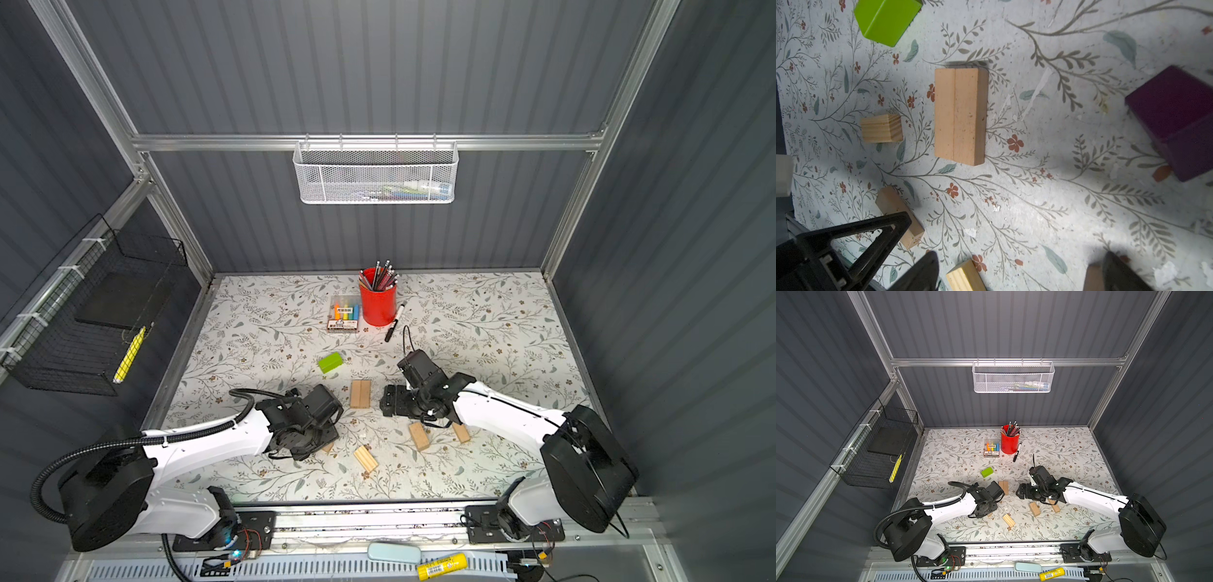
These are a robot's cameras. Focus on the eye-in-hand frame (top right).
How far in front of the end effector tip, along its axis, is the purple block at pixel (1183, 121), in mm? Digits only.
21

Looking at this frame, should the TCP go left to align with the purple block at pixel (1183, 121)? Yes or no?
no

